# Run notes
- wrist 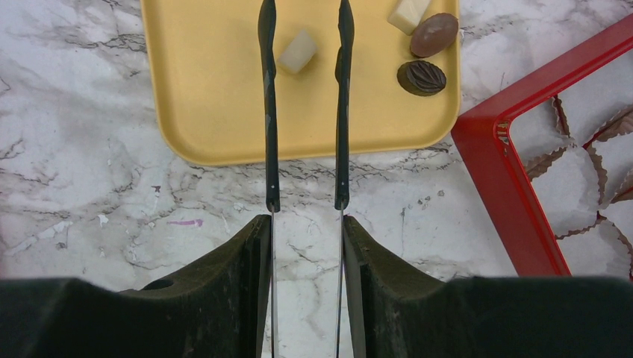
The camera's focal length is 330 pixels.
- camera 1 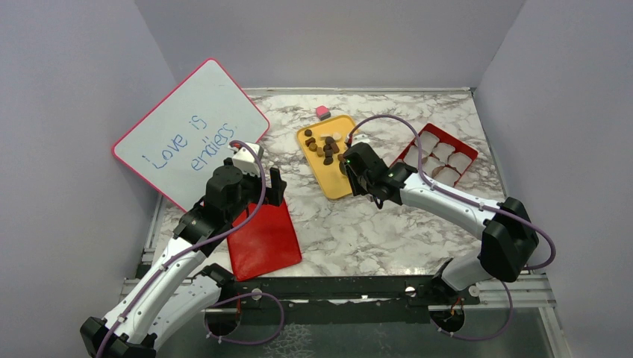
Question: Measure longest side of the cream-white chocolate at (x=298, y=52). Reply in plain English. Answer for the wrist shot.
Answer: 2.7 centimeters, roughly.

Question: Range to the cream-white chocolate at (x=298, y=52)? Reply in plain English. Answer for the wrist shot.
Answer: 21.4 centimeters, roughly.

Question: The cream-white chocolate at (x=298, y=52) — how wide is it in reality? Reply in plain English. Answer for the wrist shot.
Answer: Best guess: 1.6 centimeters.

